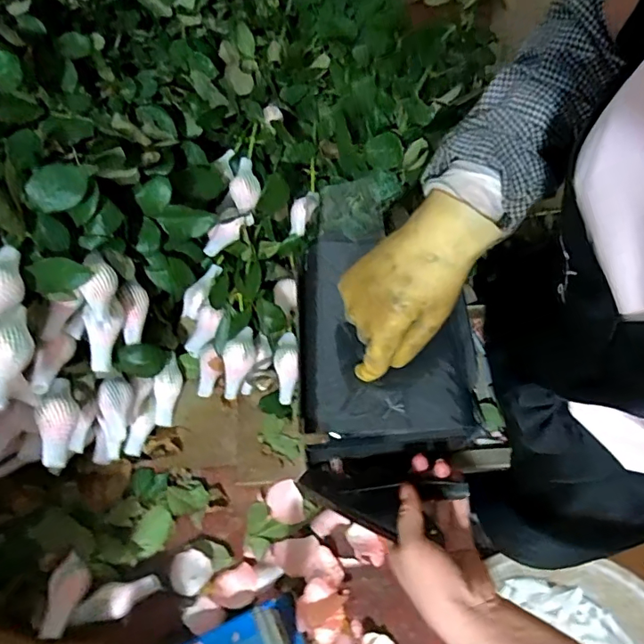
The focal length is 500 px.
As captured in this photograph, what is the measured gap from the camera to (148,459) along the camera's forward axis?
58.0 cm

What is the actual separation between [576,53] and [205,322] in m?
0.441

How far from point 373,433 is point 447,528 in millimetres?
111

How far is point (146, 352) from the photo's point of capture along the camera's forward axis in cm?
52.3

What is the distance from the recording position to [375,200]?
564mm

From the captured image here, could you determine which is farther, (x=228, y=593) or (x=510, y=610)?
(x=228, y=593)

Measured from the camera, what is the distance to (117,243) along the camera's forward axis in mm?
496

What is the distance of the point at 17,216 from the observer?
44.5 cm

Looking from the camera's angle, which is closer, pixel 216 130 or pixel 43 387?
pixel 43 387

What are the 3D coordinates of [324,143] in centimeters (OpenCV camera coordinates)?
(0.9, -23.9, 69.5)

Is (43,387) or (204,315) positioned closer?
(43,387)

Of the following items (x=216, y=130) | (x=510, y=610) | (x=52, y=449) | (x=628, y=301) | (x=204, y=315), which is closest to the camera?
(x=628, y=301)

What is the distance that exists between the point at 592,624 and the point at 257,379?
0.951 m

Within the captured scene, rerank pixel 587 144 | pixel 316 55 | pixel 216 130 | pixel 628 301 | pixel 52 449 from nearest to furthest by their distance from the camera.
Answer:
pixel 628 301 < pixel 587 144 < pixel 52 449 < pixel 216 130 < pixel 316 55

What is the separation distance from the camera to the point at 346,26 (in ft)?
2.642

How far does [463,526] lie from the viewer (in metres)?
0.428

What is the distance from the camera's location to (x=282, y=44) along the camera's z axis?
781 mm

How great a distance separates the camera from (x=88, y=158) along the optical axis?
54.0cm

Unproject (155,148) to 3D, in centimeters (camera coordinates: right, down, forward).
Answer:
(-17.5, -18.5, 57.4)

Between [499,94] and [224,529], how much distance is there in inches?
19.91

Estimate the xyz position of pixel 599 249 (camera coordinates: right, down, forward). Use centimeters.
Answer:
(15.4, -3.9, 26.2)

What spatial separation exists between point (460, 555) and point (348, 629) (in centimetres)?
16.0
